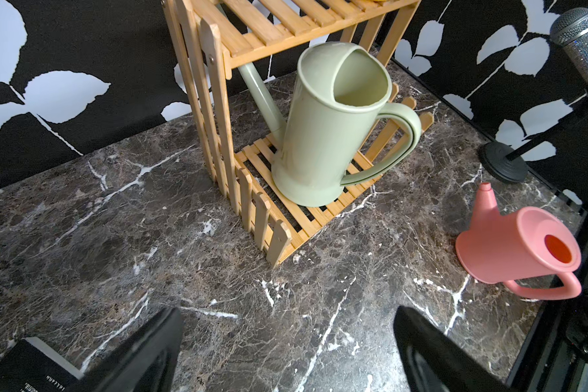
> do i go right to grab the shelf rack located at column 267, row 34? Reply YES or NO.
NO.
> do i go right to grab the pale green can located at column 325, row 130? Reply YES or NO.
YES.
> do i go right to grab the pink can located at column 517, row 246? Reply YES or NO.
YES.
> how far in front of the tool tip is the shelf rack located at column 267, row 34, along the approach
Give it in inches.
6.1 inches forward.
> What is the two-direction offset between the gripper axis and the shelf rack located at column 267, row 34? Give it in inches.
The gripper should go 0.6 inches left and 4.5 inches up.
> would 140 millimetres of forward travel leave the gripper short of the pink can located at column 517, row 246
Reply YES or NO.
YES.
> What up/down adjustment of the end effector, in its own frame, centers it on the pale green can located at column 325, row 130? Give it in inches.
Go 1.1 inches up.
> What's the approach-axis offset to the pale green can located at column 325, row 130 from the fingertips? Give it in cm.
Looks like 20.6 centimetres.
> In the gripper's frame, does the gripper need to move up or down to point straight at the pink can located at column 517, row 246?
In the gripper's own frame, the vertical direction toward the pink can located at column 517, row 246 is down.
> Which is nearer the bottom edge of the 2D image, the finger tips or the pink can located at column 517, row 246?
The finger tips are nearer the bottom of the 2D image than the pink can located at column 517, row 246.
